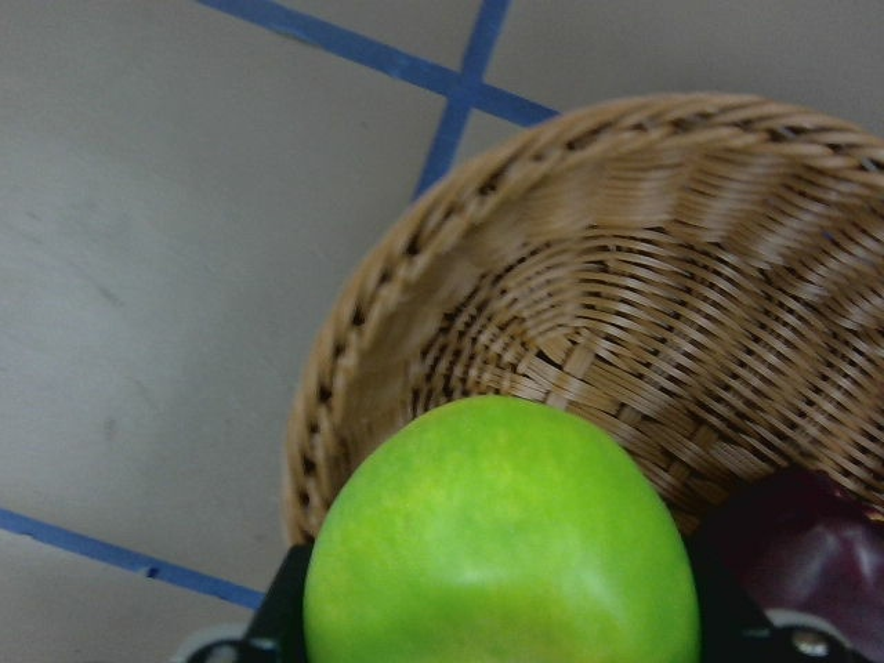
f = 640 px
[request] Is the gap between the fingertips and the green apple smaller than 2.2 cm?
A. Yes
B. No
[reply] B
